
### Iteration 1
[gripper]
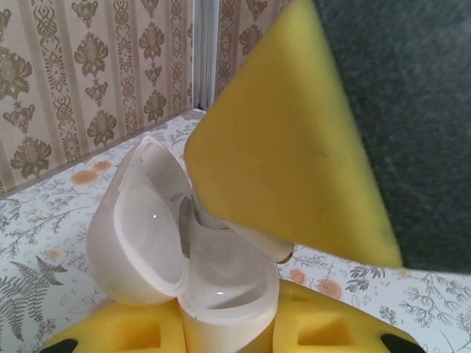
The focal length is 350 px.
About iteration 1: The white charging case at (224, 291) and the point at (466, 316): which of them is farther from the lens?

The point at (466, 316)

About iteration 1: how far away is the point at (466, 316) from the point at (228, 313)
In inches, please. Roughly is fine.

Approx. 17 inches


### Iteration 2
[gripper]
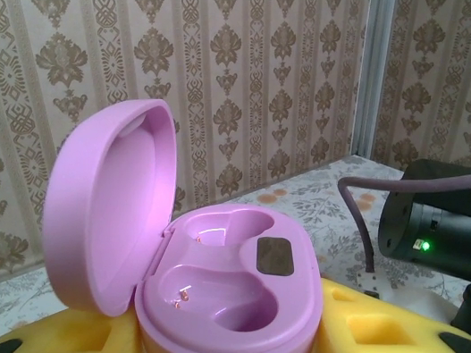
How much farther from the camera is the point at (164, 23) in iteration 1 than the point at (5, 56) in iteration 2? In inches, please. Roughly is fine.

10 inches

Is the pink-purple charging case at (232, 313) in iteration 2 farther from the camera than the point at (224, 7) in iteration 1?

No

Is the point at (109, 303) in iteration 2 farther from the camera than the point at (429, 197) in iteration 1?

Yes

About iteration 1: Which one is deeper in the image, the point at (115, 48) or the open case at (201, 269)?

The point at (115, 48)

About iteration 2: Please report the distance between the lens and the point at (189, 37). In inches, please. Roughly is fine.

Approx. 23 inches

